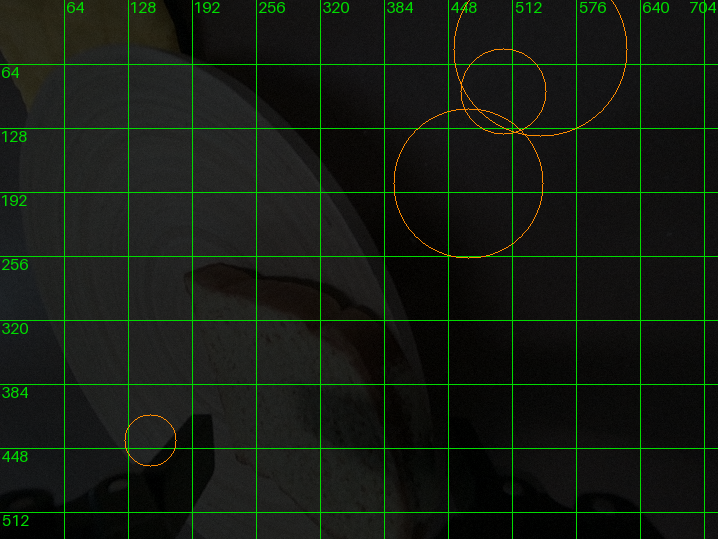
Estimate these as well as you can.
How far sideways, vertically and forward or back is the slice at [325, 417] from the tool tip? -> 0.003m to the left / 0.006m up / 0.001m back.
